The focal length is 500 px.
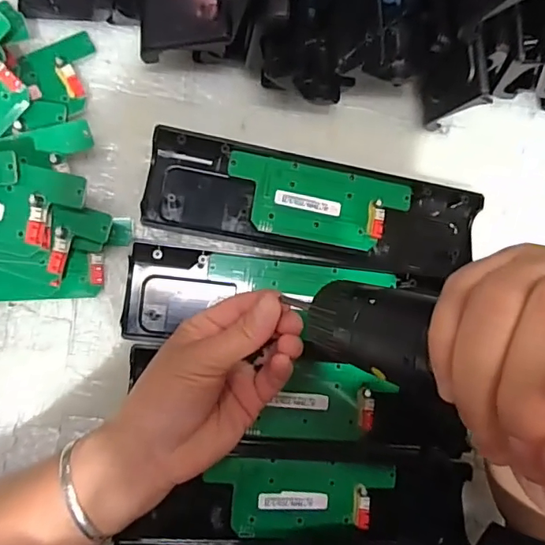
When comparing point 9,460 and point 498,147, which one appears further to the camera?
point 498,147

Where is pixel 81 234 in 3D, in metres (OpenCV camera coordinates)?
(-0.121, -0.024, 0.317)

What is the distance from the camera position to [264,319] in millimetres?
259

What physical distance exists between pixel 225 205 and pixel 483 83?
0.20 meters

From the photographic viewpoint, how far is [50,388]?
1.103 feet

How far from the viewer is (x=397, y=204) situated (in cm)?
38.2

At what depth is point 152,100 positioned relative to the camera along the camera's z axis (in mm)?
366

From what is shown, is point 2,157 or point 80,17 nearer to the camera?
point 2,157

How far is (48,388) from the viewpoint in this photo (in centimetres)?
33.6

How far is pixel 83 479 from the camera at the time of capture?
260 millimetres

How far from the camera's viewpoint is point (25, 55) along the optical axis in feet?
1.15

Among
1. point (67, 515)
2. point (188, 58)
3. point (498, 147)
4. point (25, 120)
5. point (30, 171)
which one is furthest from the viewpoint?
point (498, 147)

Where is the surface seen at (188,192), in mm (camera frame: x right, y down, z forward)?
(-61, -58, 363)

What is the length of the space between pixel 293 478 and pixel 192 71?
0.30 meters

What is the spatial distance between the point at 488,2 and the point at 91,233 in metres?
0.28

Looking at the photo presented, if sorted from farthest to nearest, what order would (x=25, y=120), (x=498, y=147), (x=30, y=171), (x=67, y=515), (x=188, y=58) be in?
1. (x=498, y=147)
2. (x=188, y=58)
3. (x=25, y=120)
4. (x=30, y=171)
5. (x=67, y=515)

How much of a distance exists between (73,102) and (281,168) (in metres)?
0.15

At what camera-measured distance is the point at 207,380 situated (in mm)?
261

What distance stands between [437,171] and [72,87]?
278 millimetres

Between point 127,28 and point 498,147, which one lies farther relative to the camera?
point 498,147

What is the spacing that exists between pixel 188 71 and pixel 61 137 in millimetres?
108

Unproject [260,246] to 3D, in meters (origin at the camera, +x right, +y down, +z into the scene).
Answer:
(-0.009, -0.019, 0.373)

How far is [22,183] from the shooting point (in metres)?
0.30
